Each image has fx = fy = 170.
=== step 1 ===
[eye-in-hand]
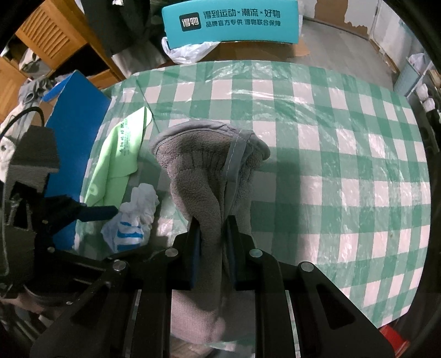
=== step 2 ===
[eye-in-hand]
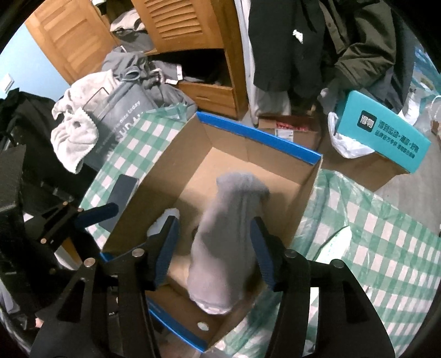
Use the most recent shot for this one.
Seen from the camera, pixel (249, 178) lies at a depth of 255 mm.
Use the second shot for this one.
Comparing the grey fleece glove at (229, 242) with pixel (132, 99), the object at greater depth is pixel (132, 99).
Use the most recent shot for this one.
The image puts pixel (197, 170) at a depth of 369 mm.
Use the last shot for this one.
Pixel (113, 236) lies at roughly 236 mm from the camera.
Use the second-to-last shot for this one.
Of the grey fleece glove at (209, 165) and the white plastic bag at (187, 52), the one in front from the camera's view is the grey fleece glove.
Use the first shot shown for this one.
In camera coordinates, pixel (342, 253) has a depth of 146 mm.
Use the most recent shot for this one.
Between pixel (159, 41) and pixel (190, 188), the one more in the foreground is pixel (190, 188).
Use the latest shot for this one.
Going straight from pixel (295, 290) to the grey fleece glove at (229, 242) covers 167 mm.
